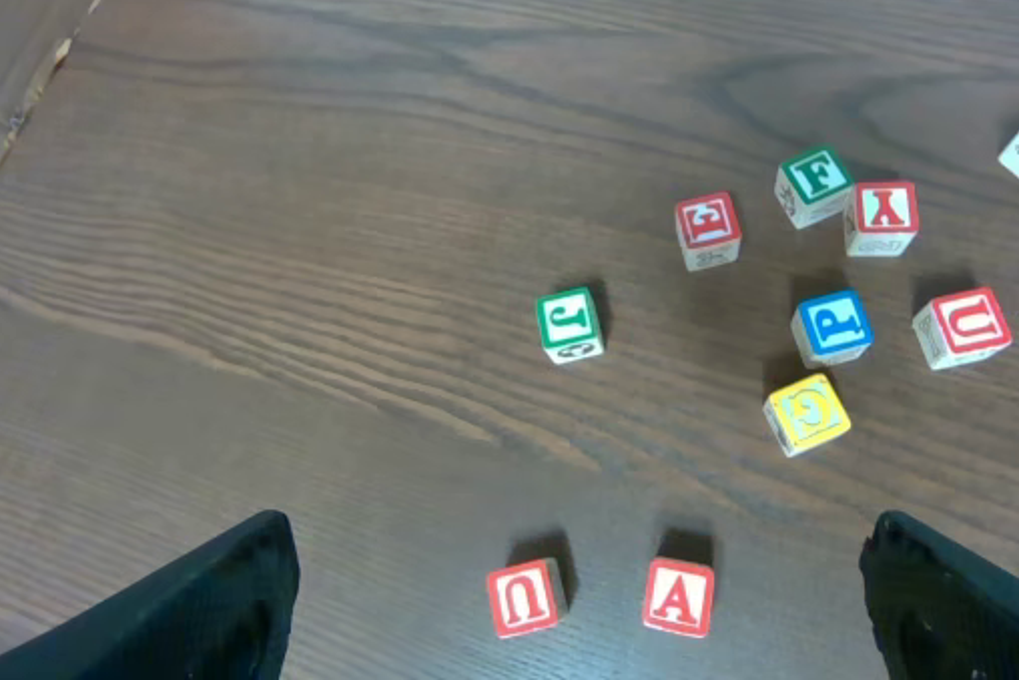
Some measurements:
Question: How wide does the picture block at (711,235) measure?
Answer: Roughly 3.2 cm.

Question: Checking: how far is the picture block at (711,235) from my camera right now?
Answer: Roughly 35.4 cm.

